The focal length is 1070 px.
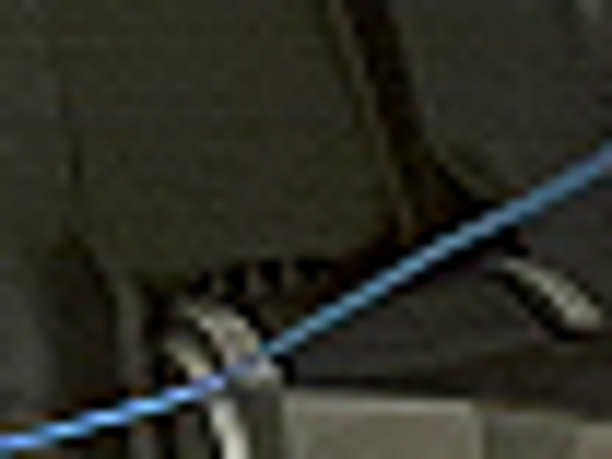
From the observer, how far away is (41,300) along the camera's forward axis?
16.86 inches

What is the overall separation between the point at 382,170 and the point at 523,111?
86mm

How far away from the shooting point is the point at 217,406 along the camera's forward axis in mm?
384

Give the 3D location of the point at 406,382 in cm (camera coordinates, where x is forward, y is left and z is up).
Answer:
(36.4, -3.0, -4.8)

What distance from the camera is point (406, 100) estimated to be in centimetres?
56.7

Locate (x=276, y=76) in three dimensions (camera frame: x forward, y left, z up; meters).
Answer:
(0.559, 0.016, 0.080)

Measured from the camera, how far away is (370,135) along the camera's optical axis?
576mm

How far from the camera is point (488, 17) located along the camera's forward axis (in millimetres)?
599

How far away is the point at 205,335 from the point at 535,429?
0.413 ft

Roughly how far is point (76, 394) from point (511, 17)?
32.8 centimetres

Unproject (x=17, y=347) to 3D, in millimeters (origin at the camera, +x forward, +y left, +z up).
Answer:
(424, 116, -48)

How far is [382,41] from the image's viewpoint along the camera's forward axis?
57.4 centimetres

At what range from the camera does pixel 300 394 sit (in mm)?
370

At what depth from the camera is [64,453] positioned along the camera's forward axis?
1.364 feet

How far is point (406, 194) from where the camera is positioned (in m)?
0.570
